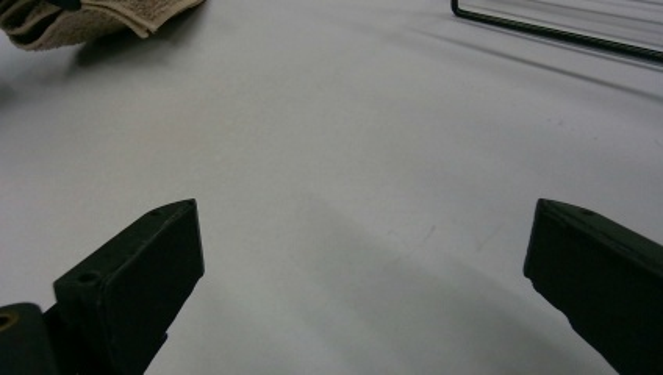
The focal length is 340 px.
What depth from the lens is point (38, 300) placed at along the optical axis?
0.524 feet

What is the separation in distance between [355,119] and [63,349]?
0.155 meters

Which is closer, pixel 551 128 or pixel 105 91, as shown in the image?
pixel 551 128

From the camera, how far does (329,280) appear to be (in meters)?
0.136

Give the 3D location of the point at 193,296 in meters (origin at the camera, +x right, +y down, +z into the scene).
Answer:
(-0.058, 0.046, 0.143)

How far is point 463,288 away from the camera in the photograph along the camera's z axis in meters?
0.123

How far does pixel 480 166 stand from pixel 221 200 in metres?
0.125

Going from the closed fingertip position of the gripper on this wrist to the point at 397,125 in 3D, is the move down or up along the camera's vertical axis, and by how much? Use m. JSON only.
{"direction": "up", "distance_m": 0.038}

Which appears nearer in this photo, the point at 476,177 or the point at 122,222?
the point at 476,177

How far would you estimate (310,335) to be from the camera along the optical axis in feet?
0.410

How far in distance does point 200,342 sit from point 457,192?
0.121m

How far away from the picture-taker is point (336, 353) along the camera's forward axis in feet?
0.391

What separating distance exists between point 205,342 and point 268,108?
0.434 ft

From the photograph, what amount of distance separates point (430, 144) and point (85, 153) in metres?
0.217

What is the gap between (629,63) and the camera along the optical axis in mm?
167

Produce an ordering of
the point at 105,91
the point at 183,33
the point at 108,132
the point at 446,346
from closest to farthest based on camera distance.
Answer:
the point at 446,346 → the point at 108,132 → the point at 105,91 → the point at 183,33

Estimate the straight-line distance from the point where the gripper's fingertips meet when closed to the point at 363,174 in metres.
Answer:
0.052

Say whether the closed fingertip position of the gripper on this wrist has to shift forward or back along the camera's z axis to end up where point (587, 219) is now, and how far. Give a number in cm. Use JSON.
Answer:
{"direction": "back", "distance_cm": 3.8}

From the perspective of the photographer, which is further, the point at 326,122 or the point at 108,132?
the point at 108,132

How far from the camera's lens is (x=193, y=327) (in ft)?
0.447

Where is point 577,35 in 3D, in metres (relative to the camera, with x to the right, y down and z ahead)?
(0.135, -0.083, 0.184)

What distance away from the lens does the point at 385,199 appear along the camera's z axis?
0.498ft

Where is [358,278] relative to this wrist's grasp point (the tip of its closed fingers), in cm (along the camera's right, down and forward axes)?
(0.2, 2.9, 2.1)

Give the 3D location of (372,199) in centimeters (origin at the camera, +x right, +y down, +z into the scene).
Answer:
(1.9, 0.5, 15.3)

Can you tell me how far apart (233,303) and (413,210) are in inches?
3.32

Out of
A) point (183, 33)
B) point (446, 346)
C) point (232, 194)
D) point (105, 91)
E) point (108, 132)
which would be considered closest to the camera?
point (446, 346)

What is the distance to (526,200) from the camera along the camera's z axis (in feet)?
0.450
